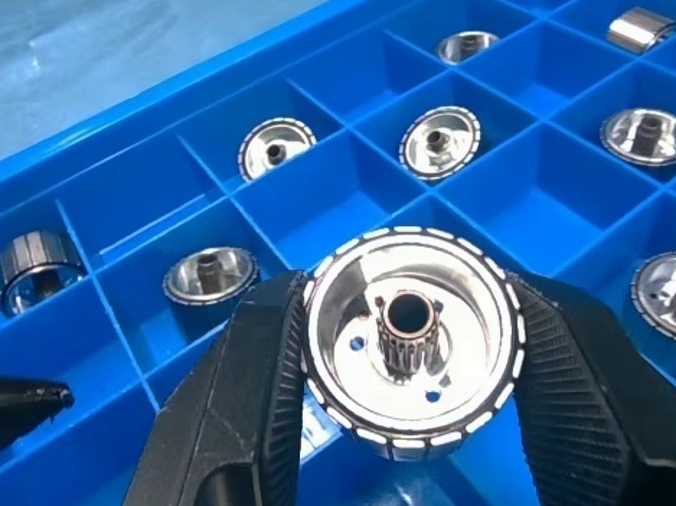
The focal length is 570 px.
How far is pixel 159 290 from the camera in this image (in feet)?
0.69

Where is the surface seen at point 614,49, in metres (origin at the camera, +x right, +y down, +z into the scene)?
(0.114, -0.084, 0.230)

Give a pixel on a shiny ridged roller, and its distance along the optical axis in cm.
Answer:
[411, 342], 9.0 cm

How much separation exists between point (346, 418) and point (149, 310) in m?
0.14

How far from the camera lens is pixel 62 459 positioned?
16.3 cm

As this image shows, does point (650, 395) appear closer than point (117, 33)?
Yes

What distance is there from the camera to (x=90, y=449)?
167mm

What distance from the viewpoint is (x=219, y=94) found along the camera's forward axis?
0.774 feet

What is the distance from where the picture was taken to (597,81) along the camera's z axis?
241 mm

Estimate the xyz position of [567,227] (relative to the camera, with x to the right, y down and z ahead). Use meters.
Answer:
(0.088, -0.010, 0.218)

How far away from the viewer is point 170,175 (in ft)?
0.78

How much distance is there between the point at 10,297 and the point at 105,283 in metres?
0.04

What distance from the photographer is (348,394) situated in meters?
0.09

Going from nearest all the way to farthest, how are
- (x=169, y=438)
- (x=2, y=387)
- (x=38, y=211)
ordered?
(x=169, y=438)
(x=2, y=387)
(x=38, y=211)

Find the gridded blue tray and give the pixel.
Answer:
(15, 240)

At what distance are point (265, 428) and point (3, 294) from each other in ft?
0.56

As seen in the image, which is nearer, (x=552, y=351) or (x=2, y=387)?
(x=552, y=351)

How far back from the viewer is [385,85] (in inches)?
11.01

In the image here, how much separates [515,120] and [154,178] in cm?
14.8
